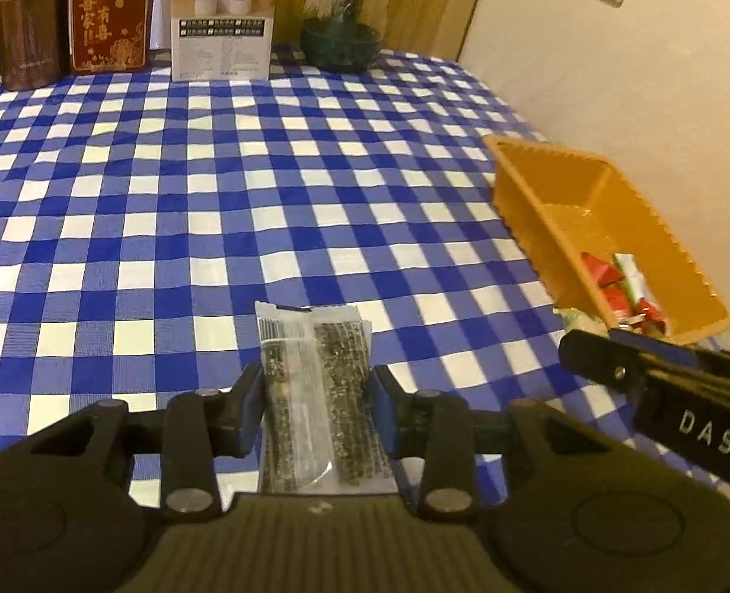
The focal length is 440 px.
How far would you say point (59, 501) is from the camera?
0.051m

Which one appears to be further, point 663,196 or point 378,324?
point 663,196

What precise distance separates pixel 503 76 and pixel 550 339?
1.818 feet

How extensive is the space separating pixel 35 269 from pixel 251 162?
9.25 inches

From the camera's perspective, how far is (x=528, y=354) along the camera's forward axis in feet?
1.104

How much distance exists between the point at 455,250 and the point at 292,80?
0.356 m

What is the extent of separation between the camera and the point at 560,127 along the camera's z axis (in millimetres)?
608

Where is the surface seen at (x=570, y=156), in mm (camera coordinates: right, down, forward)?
(248, -160, 465)

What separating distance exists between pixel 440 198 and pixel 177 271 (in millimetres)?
273

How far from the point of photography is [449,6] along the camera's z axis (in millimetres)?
690

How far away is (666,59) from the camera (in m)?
0.407

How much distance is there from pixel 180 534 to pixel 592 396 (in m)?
0.347

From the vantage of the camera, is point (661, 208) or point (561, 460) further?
point (661, 208)

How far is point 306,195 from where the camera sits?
0.402 meters

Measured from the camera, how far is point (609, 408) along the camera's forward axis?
1.044ft

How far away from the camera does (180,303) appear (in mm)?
293

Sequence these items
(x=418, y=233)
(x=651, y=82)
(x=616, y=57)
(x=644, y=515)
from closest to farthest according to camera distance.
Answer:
(x=644, y=515) < (x=418, y=233) < (x=651, y=82) < (x=616, y=57)

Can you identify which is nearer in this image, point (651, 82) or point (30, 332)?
point (30, 332)

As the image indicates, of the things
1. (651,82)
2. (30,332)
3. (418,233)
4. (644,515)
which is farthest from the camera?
(651,82)

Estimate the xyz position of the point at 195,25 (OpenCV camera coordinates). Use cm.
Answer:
(-20.8, -34.4, 45.4)

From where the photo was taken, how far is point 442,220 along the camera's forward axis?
0.425 m

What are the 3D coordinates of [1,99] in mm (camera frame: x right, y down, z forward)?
(-481, -259, 396)

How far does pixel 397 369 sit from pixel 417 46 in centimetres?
68.8
